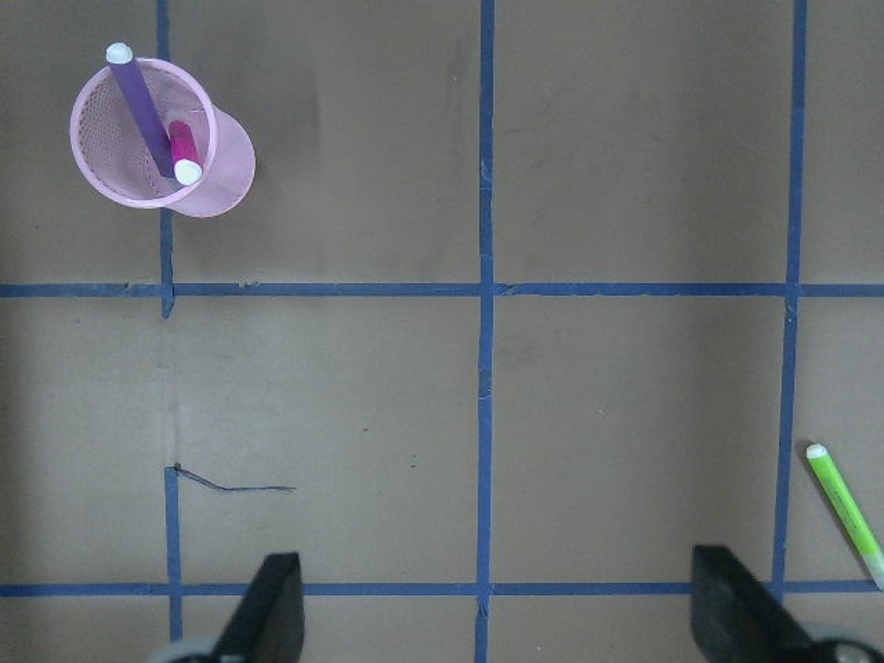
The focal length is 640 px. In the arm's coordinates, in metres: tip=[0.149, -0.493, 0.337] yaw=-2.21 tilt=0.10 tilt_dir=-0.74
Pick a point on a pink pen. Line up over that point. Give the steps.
Pink pen: at (188, 171)
Where the gripper would land: (457, 400)
Offset right in the picture ≈ -0.164 m
Offset up in the picture ≈ 0.157 m
Picture right, in the arm's axes = (cos(yaw), sin(yaw)) = (cos(-2.21), sin(-2.21)) = (-0.597, -0.803)
Picture up, in the arm's axes = (-sin(yaw), cos(yaw)) = (0.803, -0.597)
Move = offset right · picture right + offset up · picture up = -0.164 · (-0.597, -0.803) + 0.157 · (0.803, -0.597) = (0.224, 0.038) m
New position = tip + move = (0.149, -0.493) + (0.224, 0.038) = (0.373, -0.455) m
Length of the move = √(0.224² + 0.038²) = 0.227 m
Lined up already (within 0.02 m)? 0.227 ≥ 0.02, so no
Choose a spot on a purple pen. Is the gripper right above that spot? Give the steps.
Purple pen: at (125, 65)
Where the gripper would land: (457, 400)
Offset right in the picture ≈ -0.178 m
Offset up in the picture ≈ 0.204 m
Picture right, in the arm's axes = (cos(yaw), sin(yaw)) = (cos(-2.21), sin(-2.21)) = (-0.597, -0.803)
Picture up, in the arm's axes = (-sin(yaw), cos(yaw)) = (0.803, -0.597)
Move = offset right · picture right + offset up · picture up = -0.178 · (-0.597, -0.803) + 0.204 · (0.803, -0.597) = (0.270, 0.021) m
New position = tip + move = (0.149, -0.493) + (0.270, 0.021) = (0.419, -0.472) m
Length of the move = √(0.270² + 0.021²) = 0.271 m
Lined up (within 0.02 m)? 0.271 ≥ 0.02, so no
